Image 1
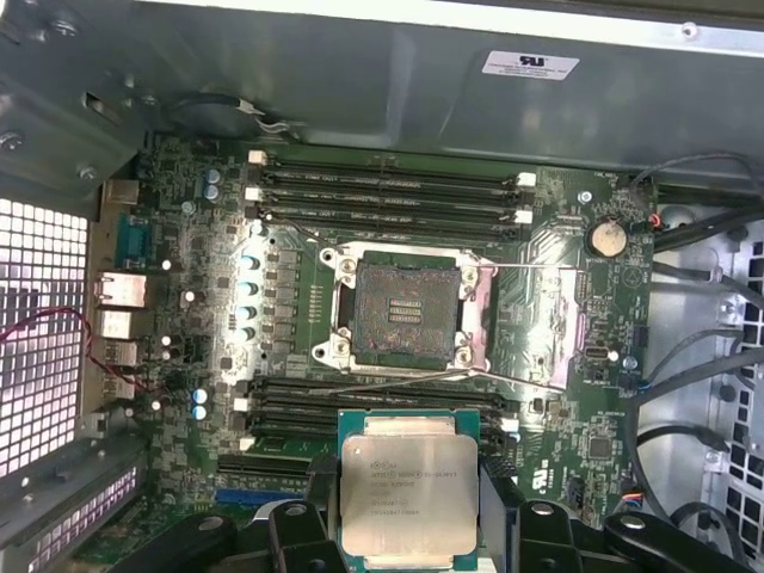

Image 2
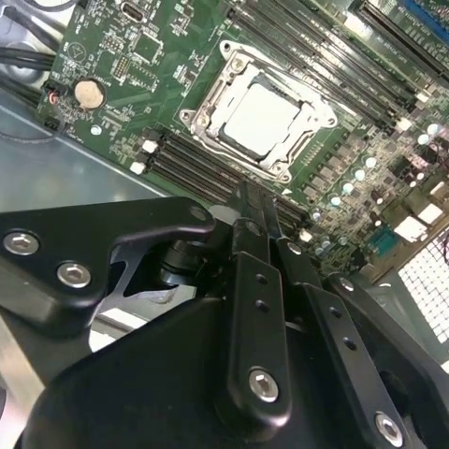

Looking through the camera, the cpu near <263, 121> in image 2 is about 27.4cm away.
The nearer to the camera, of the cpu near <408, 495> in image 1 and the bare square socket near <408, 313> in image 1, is the cpu.
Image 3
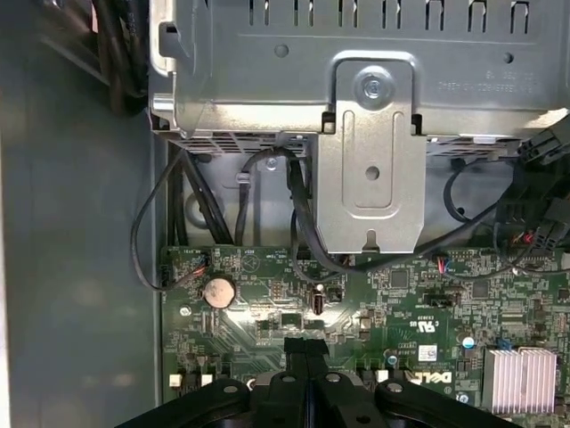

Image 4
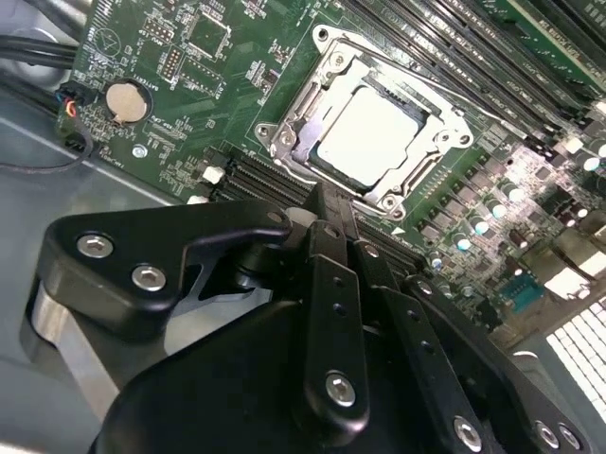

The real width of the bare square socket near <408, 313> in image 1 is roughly 8.7cm.
